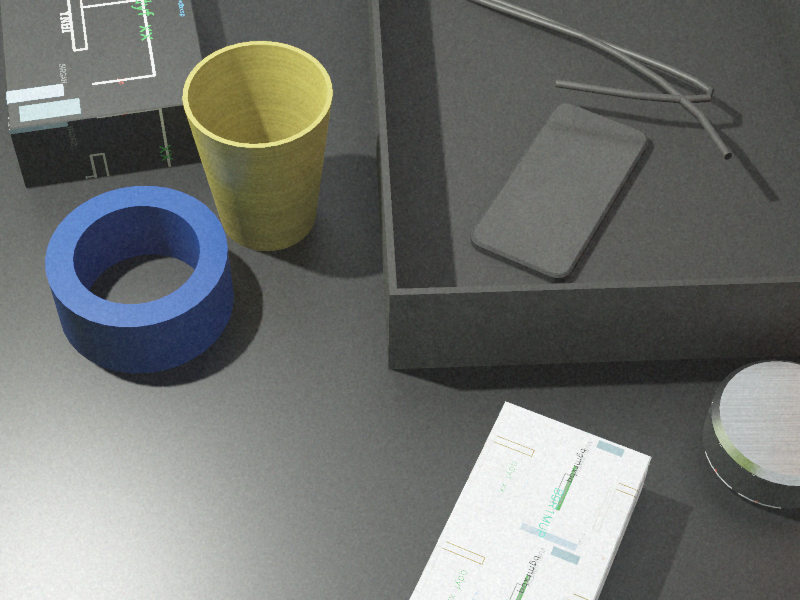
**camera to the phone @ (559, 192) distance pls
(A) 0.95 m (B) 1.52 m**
(A)

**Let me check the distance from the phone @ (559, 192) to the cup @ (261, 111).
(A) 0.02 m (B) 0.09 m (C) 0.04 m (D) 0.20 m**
(D)

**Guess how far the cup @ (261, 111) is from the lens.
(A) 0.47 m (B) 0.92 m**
(B)

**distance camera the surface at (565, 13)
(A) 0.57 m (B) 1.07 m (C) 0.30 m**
(B)

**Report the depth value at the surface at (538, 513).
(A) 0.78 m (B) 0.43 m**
(A)

